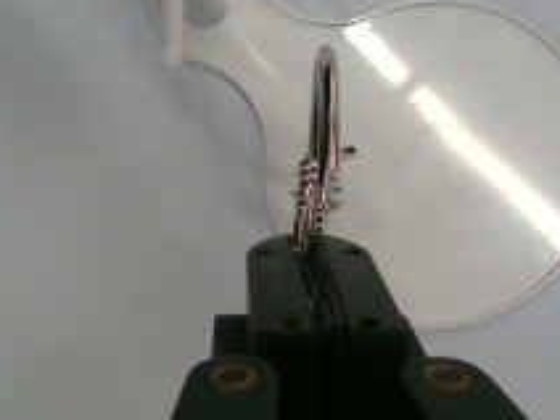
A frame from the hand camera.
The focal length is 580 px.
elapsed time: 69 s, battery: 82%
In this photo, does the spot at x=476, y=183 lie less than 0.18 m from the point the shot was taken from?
No

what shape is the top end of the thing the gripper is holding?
a narrow curved loop

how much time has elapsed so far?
69 seconds have elapsed.

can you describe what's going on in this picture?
a dark gripper with its jaws closed is holding a thin, shiny looped item upright. behind it is a clear, rounded object with bright reflections on it, lying on a plain pale grey surface.

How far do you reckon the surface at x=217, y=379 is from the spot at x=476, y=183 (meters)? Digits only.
0.264

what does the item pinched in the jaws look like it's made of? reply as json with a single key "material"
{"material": "metal"}

